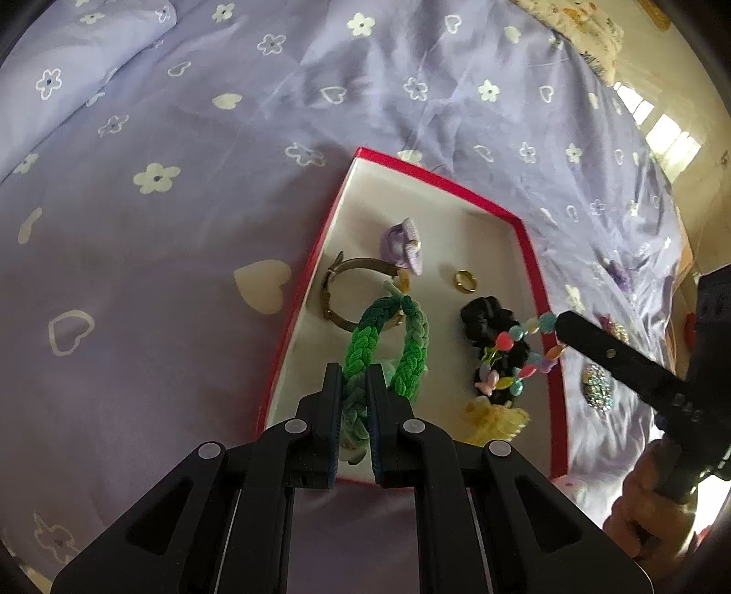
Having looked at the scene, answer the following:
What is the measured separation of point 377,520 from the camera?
0.11 m

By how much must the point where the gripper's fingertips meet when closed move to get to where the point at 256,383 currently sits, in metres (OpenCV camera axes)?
(-0.051, 0.010, 0.011)

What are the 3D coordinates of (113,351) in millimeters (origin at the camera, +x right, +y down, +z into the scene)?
(-136, 29, 116)

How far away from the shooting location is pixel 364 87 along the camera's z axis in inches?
12.44

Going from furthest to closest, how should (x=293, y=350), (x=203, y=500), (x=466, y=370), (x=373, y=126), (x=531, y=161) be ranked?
(x=531, y=161) > (x=373, y=126) > (x=466, y=370) > (x=293, y=350) > (x=203, y=500)

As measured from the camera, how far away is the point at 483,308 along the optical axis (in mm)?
199

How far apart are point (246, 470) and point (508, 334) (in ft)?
0.52

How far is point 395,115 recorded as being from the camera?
1.094 feet

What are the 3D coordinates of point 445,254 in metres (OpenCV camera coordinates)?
(0.085, -0.043, 0.248)

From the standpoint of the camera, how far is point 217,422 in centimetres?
12.2

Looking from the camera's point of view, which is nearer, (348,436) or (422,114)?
(348,436)

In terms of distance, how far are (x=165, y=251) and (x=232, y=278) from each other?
0.181 ft

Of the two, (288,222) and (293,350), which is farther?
(288,222)

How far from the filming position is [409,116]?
1.119 feet

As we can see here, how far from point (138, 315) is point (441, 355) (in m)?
0.20

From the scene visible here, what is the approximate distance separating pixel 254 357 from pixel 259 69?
1.280ft

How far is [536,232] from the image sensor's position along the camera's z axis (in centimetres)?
32.4

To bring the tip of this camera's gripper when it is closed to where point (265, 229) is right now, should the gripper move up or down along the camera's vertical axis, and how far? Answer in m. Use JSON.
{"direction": "up", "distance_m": 0.087}

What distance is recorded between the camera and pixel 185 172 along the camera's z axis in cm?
19.5

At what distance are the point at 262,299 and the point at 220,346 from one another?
3.9cm

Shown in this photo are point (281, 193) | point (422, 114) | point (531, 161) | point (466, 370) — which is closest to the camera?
point (466, 370)

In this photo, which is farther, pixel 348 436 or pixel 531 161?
pixel 531 161

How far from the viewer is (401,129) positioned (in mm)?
333

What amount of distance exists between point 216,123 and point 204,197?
4.73 inches

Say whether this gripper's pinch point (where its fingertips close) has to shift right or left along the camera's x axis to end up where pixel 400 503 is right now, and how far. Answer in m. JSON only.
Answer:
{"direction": "right", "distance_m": 0.026}

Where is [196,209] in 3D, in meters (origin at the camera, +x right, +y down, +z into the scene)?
(-0.118, -0.069, 0.183)

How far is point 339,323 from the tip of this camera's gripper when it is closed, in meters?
0.05
